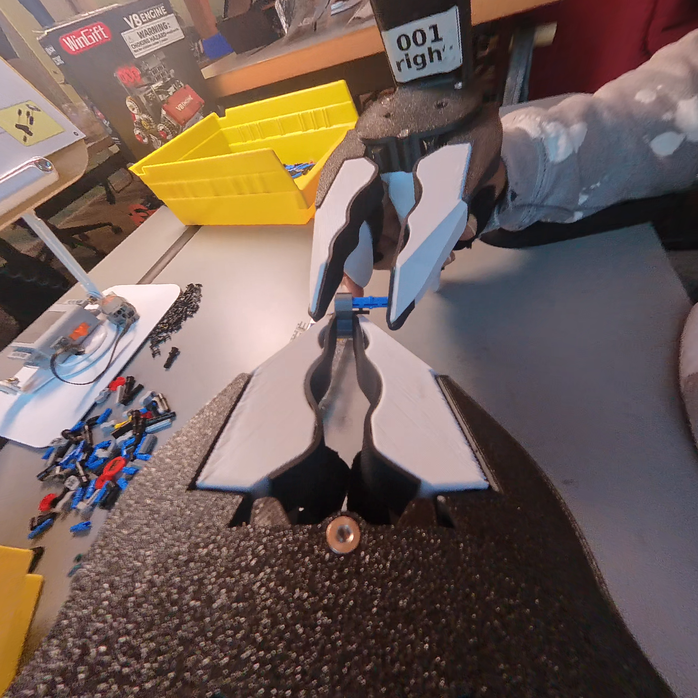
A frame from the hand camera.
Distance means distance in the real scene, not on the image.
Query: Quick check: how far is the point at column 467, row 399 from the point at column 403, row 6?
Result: That's roughly 19.1 cm.
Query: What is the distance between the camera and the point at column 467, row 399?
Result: Roughly 8.7 cm.
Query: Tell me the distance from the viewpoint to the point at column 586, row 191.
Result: About 23.8 cm from the camera.
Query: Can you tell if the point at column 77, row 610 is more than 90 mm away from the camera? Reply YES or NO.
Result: NO
